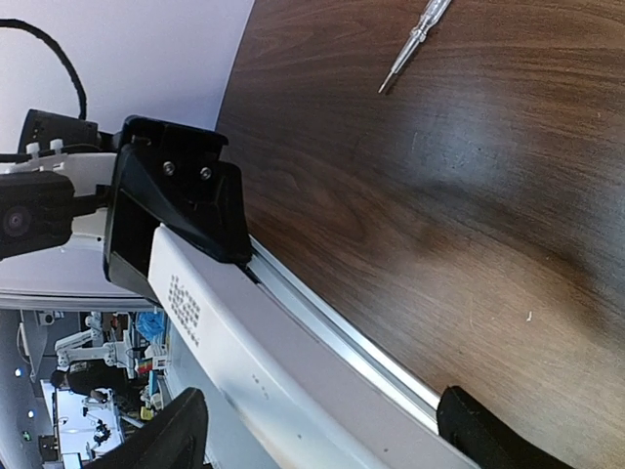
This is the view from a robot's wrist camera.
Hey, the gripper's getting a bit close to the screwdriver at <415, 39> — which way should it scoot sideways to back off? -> Left
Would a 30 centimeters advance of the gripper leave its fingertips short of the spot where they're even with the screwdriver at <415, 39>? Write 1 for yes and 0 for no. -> 0
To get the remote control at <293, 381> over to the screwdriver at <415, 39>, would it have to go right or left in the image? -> Right
